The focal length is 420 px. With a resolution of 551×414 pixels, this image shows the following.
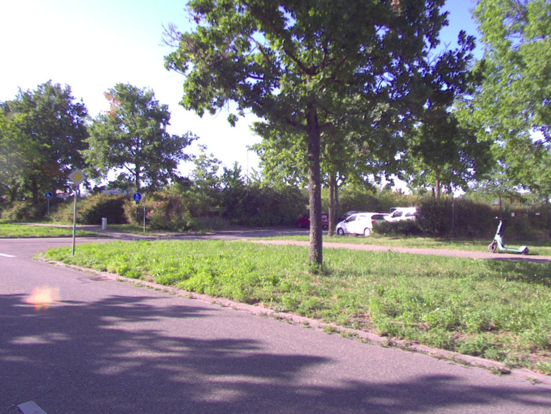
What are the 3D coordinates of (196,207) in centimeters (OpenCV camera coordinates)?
(-688, 2, 3695)

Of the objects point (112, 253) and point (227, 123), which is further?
point (112, 253)

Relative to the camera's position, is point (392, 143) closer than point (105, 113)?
Yes

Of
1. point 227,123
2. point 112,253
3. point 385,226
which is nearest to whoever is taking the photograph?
point 227,123

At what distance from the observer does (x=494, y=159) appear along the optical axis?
18.7 metres

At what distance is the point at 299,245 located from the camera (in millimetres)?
18248

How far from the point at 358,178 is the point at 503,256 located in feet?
35.6

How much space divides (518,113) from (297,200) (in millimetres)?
28298

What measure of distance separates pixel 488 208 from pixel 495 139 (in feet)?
27.6

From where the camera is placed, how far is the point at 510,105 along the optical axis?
13359 mm

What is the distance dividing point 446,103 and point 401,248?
823cm

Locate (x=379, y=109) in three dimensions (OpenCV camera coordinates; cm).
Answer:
(237, -215, 941)

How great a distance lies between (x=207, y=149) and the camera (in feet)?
127

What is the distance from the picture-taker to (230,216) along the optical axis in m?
38.2

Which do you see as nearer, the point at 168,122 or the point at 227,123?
the point at 227,123

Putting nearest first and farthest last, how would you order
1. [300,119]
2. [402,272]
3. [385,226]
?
[402,272] < [300,119] < [385,226]

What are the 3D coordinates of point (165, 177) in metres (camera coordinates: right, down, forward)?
(-8.55, -2.21, 33.01)

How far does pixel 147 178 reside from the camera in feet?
99.4

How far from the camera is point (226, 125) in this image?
11.2 meters

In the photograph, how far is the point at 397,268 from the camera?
1037cm

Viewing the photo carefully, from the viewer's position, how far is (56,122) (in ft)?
144

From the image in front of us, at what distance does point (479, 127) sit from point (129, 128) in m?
27.3

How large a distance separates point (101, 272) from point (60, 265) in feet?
7.90
